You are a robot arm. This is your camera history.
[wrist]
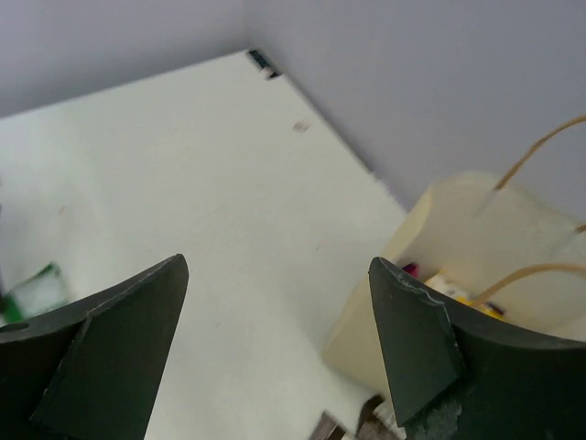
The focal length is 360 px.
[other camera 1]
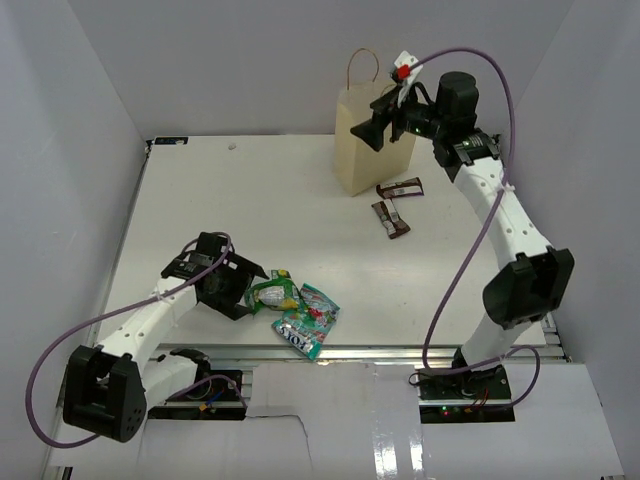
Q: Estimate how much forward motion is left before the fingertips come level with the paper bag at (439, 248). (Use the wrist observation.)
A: 15.0 centimetres
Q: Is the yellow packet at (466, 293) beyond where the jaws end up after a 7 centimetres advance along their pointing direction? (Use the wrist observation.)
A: yes
